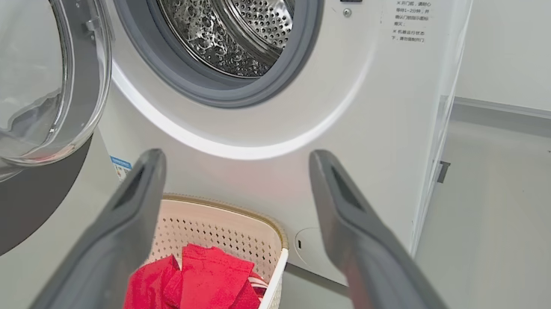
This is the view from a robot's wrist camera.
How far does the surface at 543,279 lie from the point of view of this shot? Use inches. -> Approx. 24 inches
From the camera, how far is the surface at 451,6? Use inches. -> Approx. 13 inches
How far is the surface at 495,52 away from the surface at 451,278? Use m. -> Approx. 0.53 meters
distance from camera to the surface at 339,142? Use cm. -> Approx. 43 centimeters
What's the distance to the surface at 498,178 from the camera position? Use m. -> Approx. 0.83 meters
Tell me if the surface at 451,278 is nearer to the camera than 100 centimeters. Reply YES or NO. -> YES
